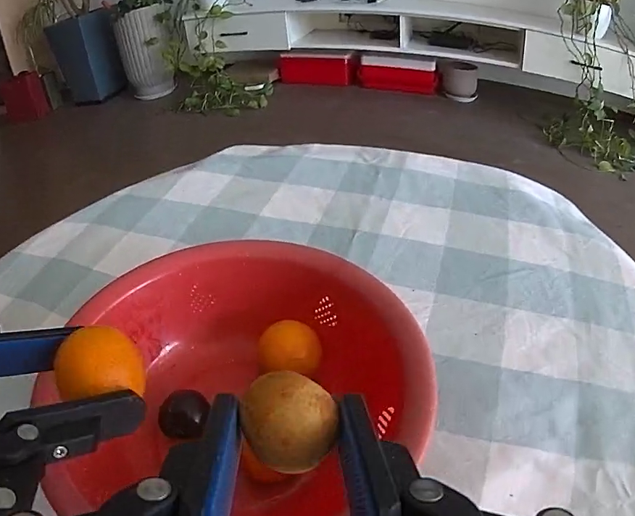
farthest of point x=478, y=369 and point x=327, y=162	Point x=327, y=162
distant one of point x=212, y=466, point x=123, y=66	Point x=123, y=66
point x=58, y=43 depth (from camera)	198.6 cm
point x=555, y=169 depth value	138.9 cm
